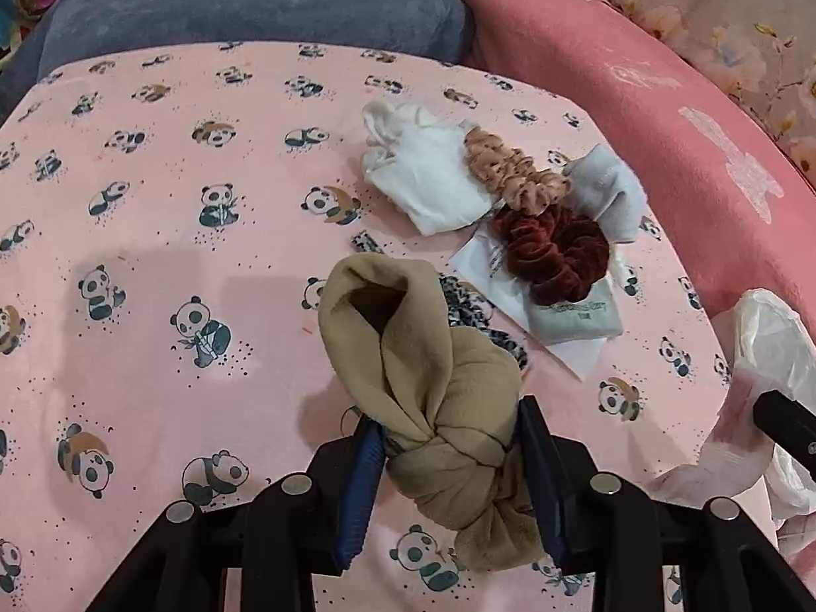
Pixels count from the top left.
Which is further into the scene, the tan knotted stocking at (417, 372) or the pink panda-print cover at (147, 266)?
The pink panda-print cover, I'd say.
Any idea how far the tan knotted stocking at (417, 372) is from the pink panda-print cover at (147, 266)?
I'd say 173mm.
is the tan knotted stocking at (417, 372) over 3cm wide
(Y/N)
Y
